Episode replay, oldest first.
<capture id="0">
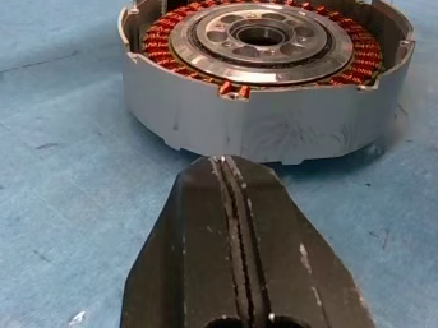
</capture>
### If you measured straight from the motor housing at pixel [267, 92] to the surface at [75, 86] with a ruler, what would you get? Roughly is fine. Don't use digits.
Nine centimetres.

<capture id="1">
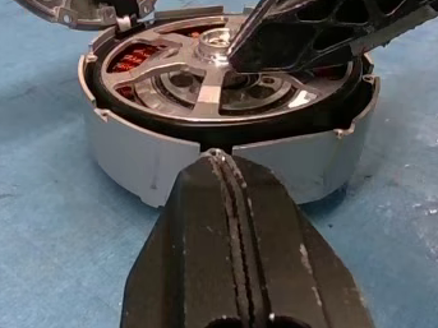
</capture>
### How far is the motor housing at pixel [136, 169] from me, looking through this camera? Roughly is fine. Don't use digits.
Fourteen centimetres.

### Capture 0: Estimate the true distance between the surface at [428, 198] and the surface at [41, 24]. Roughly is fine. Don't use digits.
Eighteen centimetres.

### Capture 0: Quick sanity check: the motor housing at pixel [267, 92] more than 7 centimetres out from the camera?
Yes.

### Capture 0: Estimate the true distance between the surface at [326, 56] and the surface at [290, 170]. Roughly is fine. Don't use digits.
Four centimetres.

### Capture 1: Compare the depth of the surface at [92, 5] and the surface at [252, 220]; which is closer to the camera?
The surface at [252, 220].

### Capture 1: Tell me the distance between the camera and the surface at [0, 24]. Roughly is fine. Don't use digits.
Twenty-six centimetres.

